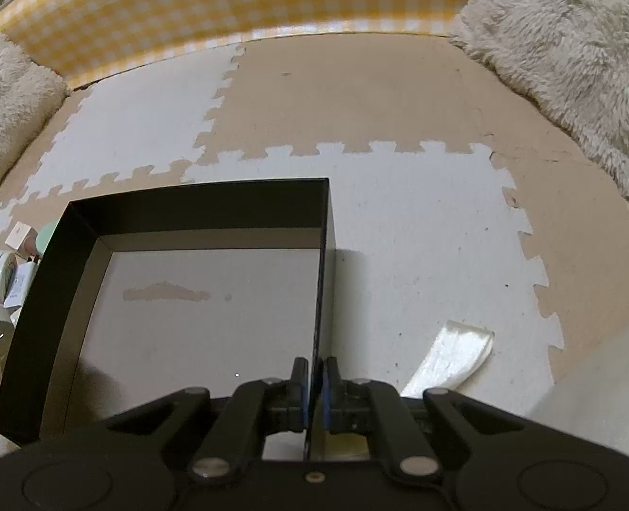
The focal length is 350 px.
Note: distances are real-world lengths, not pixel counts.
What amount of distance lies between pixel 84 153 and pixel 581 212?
56.4cm

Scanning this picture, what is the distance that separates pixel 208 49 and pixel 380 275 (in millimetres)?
485

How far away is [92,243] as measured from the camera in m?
0.250

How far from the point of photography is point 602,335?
0.631 ft

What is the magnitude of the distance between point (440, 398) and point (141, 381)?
0.660 feet

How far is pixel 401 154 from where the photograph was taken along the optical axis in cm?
30.2

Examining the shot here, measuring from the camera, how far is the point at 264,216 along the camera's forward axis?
8.43 inches

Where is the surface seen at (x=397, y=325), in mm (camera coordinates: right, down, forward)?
(53, 45, 219)

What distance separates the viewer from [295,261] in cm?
24.7

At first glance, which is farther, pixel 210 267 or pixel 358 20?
pixel 358 20

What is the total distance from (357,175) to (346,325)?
134mm

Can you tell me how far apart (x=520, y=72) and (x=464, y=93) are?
0.257 feet

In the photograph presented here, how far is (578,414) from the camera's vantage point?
0.145m

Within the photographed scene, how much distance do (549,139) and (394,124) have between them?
173 mm

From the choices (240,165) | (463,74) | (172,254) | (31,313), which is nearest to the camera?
(31,313)

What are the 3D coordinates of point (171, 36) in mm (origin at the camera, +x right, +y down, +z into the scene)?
(-235, -365, 469)

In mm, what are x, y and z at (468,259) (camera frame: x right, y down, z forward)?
(111, 2, 239)

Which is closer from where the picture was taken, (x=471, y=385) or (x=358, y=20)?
(x=471, y=385)

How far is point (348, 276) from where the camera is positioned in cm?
24.1

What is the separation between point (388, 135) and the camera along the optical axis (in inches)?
12.56

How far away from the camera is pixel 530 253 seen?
236mm

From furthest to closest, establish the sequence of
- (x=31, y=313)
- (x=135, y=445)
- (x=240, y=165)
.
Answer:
(x=240, y=165) → (x=31, y=313) → (x=135, y=445)

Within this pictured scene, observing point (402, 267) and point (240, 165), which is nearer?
point (402, 267)
